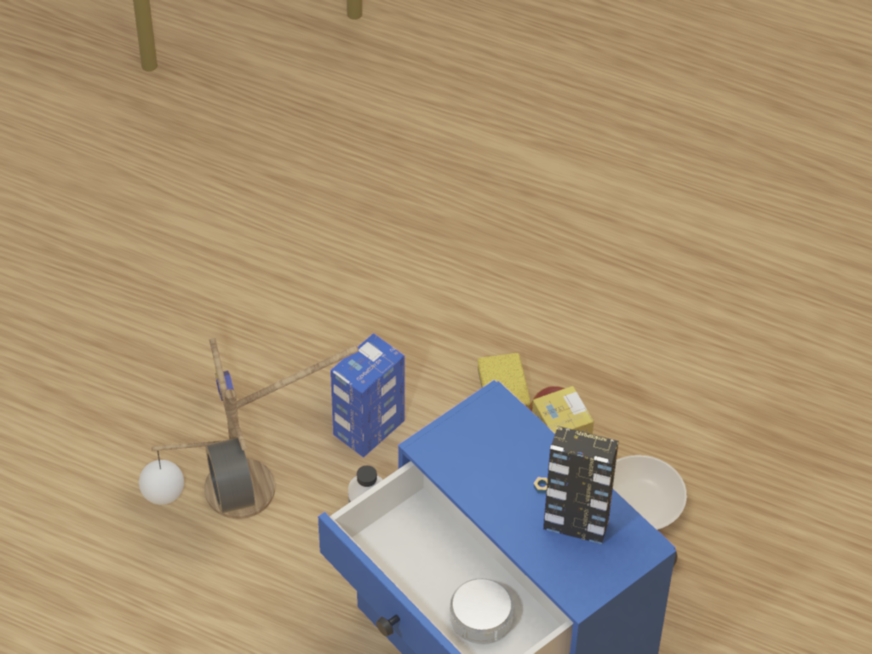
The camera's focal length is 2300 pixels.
Any idea how far the ball at (161, 482) is from the bowl at (651, 488)? No need to be exact.
Approximately 0.7 meters.

how far away is the box at (368, 395) from the spot at (7, 259)
No need to be exact.
About 0.7 meters apart.

Where along the depth axis is the box at (368, 395), counting from the camera? No need to be exact.
I'd say 3.4 meters.

In this picture, how far from the camera is the ball at (161, 482)? No need to be exact.
3.4 meters from the camera.

Does the gap between the lens and the spot at (240, 468) exceed 7 meters? Yes or no?
No

What's the as-the-crow-flies distance from the spot at (329, 226) to the spot at (240, 468)? No need to be exact.
It's about 0.7 meters.

in the picture how much farther away the spot at (172, 202) is than the spot at (649, 585)
No need to be exact.
0.8 meters behind.

From where this photo was taken, how far away is the bowl at (651, 488)? No need to be exact.
3.5 meters from the camera.

